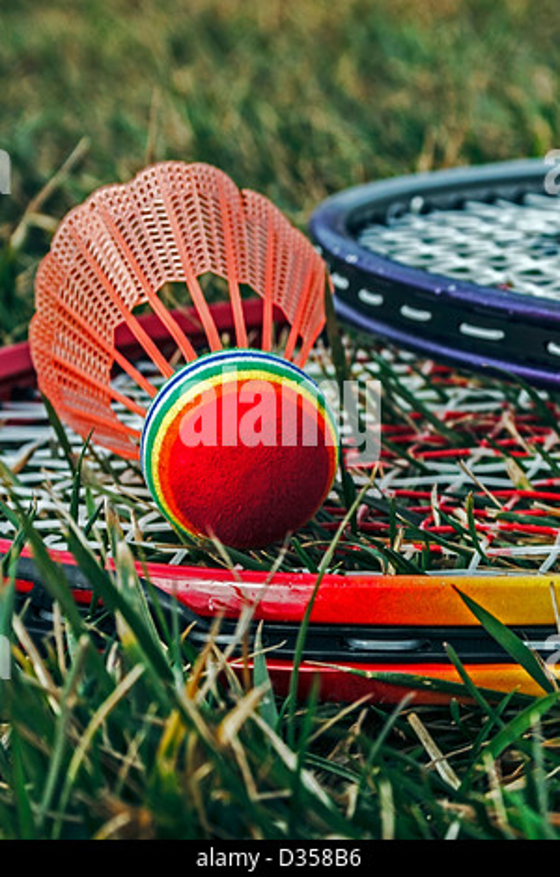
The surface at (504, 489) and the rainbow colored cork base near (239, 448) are 73 millimetres apart.
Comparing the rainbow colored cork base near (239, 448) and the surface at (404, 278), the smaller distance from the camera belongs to the rainbow colored cork base near (239, 448).
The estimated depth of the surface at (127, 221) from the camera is 433 millimetres.
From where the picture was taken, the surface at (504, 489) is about 426 millimetres away.
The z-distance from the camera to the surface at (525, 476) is 421 millimetres.
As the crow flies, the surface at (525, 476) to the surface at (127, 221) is 102 millimetres.
